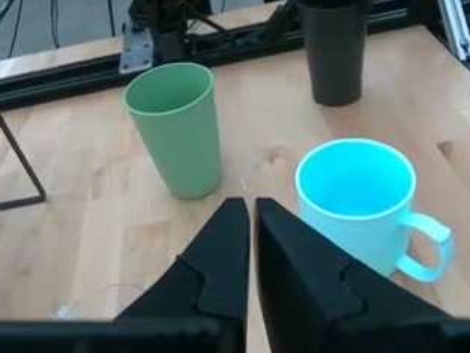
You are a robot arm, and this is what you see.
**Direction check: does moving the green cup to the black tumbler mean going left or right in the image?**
Right

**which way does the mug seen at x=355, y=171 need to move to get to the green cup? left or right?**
Left

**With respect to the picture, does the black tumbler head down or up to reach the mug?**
Down

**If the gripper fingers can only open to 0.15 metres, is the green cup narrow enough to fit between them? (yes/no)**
Yes

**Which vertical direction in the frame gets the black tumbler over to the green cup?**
Down

